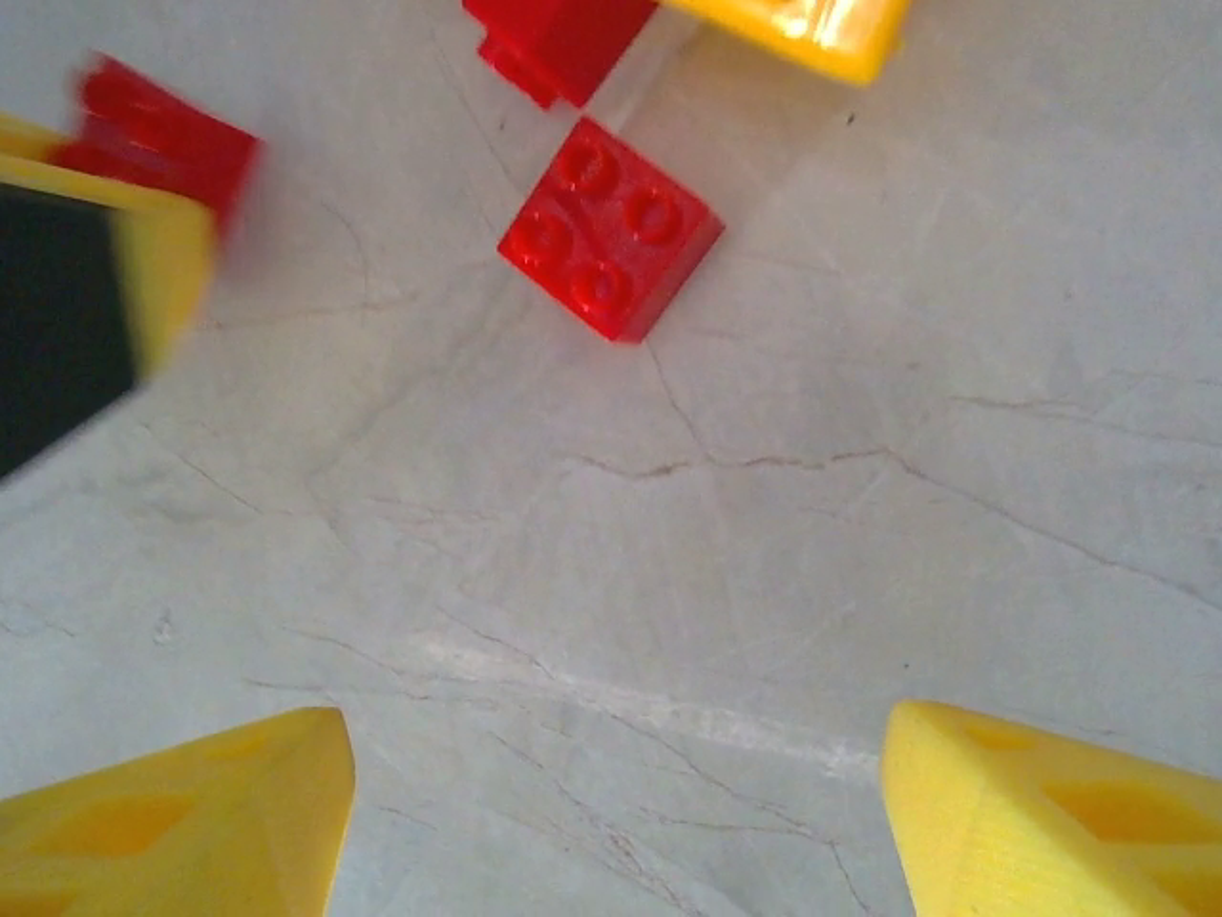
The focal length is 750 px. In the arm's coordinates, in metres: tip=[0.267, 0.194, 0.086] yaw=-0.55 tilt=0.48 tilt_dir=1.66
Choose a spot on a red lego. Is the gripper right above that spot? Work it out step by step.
Red lego: at (608, 234)
Where the gripper would land: (715, 595)
Error right in the picture: about -0.016 m
Error up in the picture: about 0.074 m
Picture right, in the arm's axes = (cos(yaw), sin(yaw)) = (cos(-0.55), sin(-0.55)) = (0.853, -0.523)
Picture up, in the arm's axes = (-sin(yaw), cos(yaw)) = (0.523, 0.853)
Move = error right * picture right + error up * picture up = -0.016 * (0.853, -0.523) + 0.074 * (0.523, 0.853) = (0.025, 0.071) m
Target = tip + move = (0.267, 0.194) + (0.025, 0.071) = (0.292, 0.265) m
Length of the move = sqrt(0.025^2 + 0.071^2) = 0.075 m
Lined up (within 0.02 m)? 0.075 >= 0.02, so no
